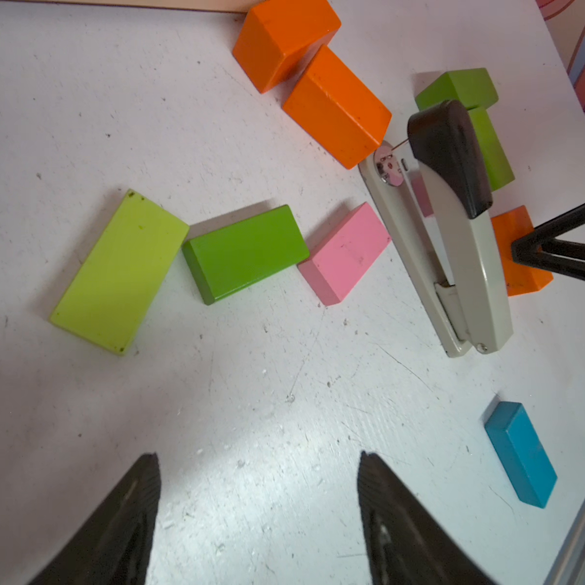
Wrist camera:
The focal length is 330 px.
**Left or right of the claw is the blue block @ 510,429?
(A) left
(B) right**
(B) right

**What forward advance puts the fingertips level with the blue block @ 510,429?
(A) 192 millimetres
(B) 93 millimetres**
(B) 93 millimetres

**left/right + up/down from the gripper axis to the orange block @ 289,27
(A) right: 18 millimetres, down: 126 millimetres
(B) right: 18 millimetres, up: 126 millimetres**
(B) right: 18 millimetres, up: 126 millimetres

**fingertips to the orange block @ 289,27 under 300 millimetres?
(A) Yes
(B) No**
(A) Yes

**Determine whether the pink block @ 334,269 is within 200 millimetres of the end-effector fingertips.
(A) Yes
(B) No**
(A) Yes

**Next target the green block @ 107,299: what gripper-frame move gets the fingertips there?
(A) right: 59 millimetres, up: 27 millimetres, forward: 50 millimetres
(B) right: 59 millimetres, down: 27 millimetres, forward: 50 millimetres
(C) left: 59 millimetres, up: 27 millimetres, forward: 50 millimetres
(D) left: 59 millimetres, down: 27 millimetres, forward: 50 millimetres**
(C) left: 59 millimetres, up: 27 millimetres, forward: 50 millimetres

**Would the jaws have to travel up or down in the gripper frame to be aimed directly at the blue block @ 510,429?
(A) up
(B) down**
(B) down

